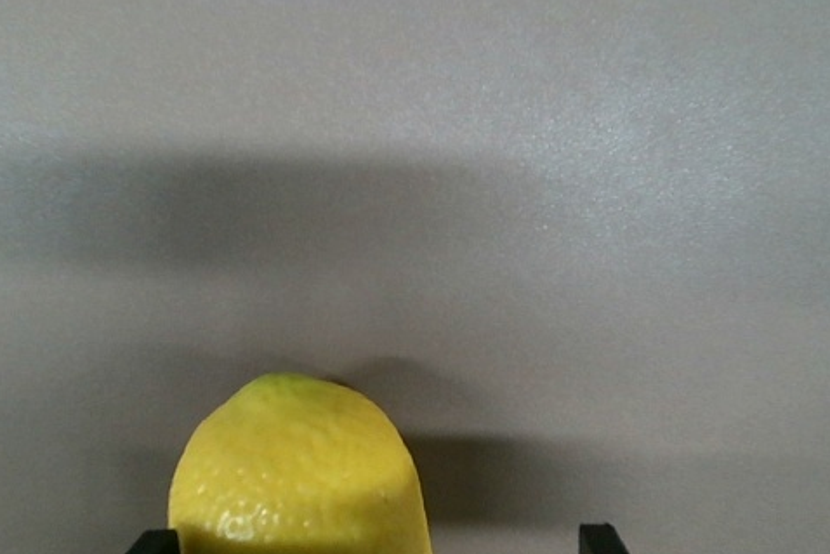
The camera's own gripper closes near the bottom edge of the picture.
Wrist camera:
The gripper tips — how far from the lemon at <304, 542> (inches)? Answer in JSON.
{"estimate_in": 1.0}
